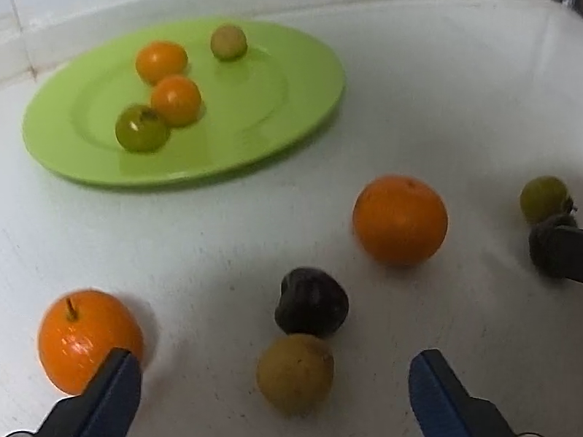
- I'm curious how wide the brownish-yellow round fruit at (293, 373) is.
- 2.7 cm.
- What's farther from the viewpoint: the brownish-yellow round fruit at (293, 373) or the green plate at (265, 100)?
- The green plate.
